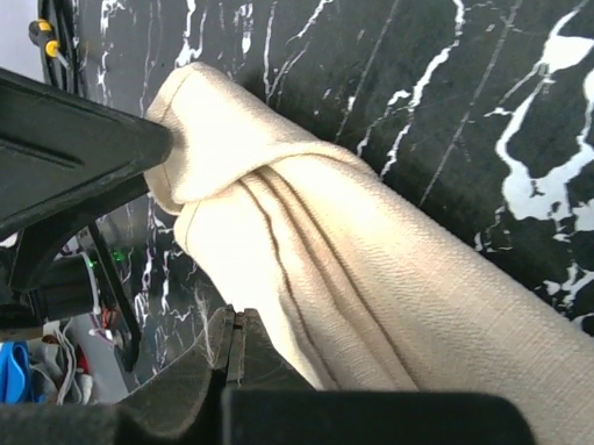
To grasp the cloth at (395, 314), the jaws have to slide right.
